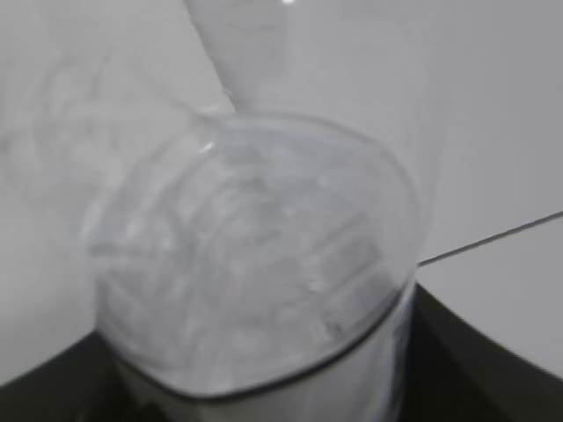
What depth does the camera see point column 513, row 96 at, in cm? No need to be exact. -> Point column 513, row 96 sits about 30 cm away.
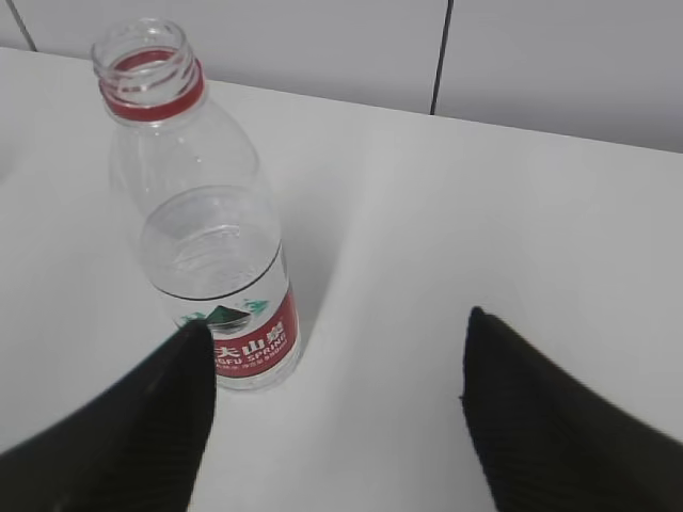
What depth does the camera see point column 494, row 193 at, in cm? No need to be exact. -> Point column 494, row 193 sits about 42 cm away.
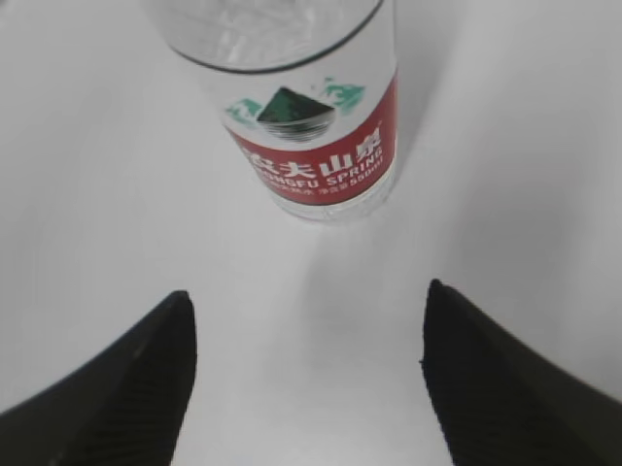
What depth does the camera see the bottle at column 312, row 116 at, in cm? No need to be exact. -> The bottle at column 312, row 116 sits about 14 cm away.
